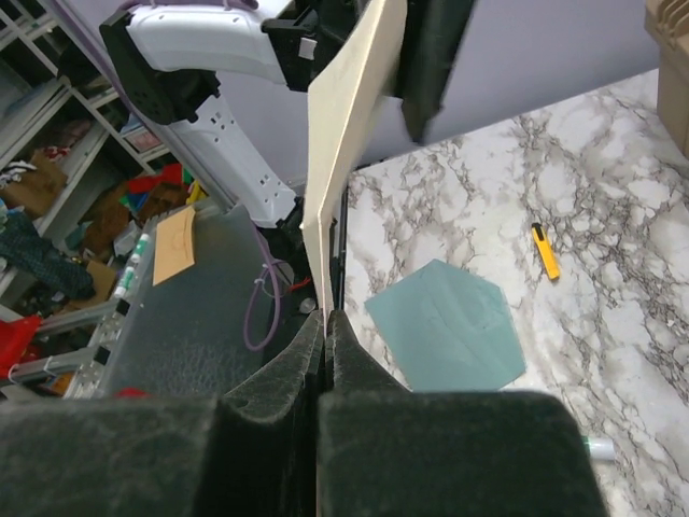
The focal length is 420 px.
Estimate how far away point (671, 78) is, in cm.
54.1
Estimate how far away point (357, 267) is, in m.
0.710
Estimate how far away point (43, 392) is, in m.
0.964
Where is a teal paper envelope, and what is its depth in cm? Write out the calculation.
Position in the image: (444, 320)
Edges: (397, 362), (505, 303)
Span in pixels = √((505 − 397)² + (362 − 303)²) = 123 px
True span ≈ 16.3 cm
Distance = focal length × true span ÷ span in pixels = 420 × 16.3 ÷ 123 = 55.7 cm
